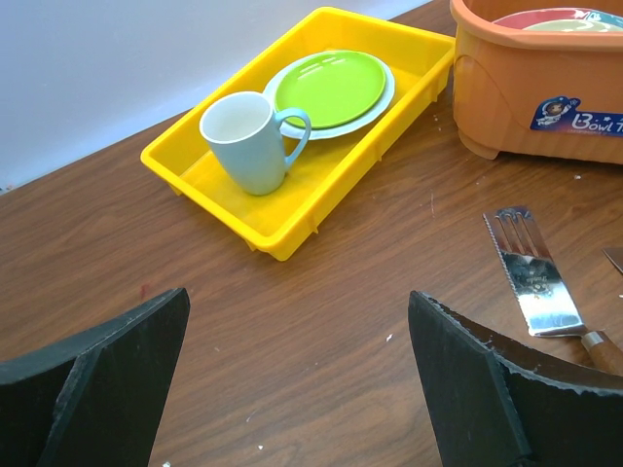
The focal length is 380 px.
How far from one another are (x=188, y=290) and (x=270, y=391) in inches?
5.98

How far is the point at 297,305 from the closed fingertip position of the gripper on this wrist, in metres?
0.25

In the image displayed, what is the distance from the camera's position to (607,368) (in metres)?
0.28

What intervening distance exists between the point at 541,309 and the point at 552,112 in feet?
0.61

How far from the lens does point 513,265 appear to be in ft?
1.23

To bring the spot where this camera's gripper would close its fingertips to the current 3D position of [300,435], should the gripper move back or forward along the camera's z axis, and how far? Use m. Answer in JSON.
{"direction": "forward", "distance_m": 0.181}

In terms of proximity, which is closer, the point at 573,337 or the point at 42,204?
the point at 573,337

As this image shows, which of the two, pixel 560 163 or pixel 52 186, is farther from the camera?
pixel 52 186

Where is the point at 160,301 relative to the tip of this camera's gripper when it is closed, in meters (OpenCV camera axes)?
(-0.045, -0.003, -0.022)

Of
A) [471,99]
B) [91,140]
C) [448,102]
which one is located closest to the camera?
[471,99]

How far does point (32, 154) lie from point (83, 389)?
2.200 ft

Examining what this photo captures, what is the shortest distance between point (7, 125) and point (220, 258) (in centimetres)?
40.4

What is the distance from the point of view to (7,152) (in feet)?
1.89

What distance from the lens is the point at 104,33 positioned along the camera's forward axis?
1.692 ft

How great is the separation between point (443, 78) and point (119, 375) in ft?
1.65

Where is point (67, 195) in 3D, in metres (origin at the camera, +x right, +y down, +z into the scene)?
(-0.370, -0.061, 0.555)

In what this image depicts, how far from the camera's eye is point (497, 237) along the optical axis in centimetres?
39.2

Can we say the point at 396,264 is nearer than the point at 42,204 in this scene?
Yes

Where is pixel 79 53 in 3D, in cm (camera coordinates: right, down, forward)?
(-33.1, -25.5, 52.0)

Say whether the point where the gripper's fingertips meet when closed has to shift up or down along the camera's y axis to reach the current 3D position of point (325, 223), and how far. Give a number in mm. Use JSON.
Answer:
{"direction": "up", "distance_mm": 40}

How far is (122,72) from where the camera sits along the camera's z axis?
56.1cm

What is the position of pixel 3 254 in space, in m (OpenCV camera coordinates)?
(-0.432, 0.024, 0.515)

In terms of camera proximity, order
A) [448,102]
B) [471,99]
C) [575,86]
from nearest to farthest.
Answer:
[575,86] < [471,99] < [448,102]

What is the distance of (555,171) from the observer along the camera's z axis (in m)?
0.42

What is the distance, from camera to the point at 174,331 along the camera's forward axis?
0.438 feet

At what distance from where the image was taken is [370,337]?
0.36m

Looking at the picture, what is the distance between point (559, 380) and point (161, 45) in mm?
643
